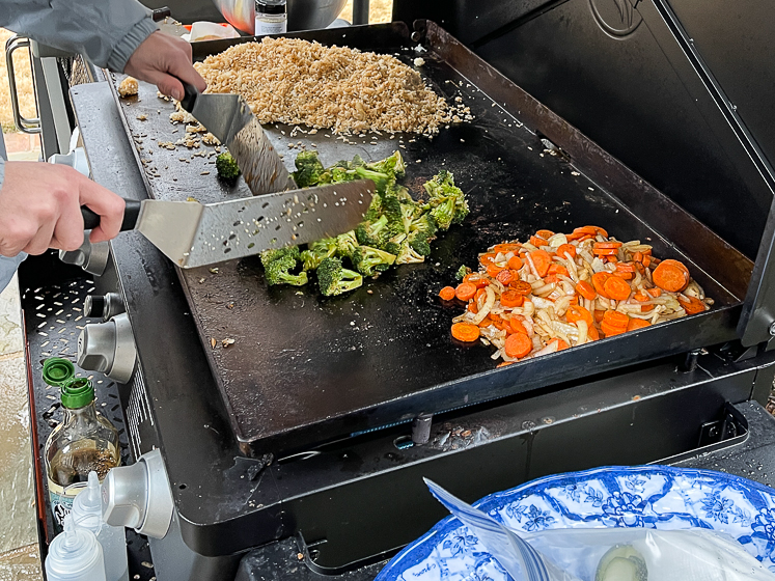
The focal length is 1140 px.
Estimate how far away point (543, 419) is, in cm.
112.2
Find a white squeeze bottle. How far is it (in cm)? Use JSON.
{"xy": [107, 542], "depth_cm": 117.1}
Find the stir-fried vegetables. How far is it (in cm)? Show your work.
Position in the image: (568, 294)
Opposite edges: (443, 299), (695, 281)
Apparent size = √((695 − 443)² + (299 − 281)²) = 253 px
True size ≈ 28.2 cm
Distance = focal length × true size / apparent size = 1140 × 28.2 / 253 = 127.1 cm
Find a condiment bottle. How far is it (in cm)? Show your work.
Position in the image: (75, 437)
Opposite edges: (70, 361), (70, 510)
Apparent size = 510 − 361 = 149 px
True size ≈ 17.1 cm
Distance = focal length × true size / apparent size = 1140 × 17.1 / 149 = 130.8 cm
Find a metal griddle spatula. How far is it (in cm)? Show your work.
Position in the image: (243, 223)
Opposite edges: (86, 227), (367, 208)
Apparent size = √((367 − 86)² + (227 − 208)²) = 282 px
True size ≈ 29.8 cm
Distance = focal length × true size / apparent size = 1140 × 29.8 / 282 = 120.5 cm
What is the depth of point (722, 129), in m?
1.36
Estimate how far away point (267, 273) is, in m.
1.28
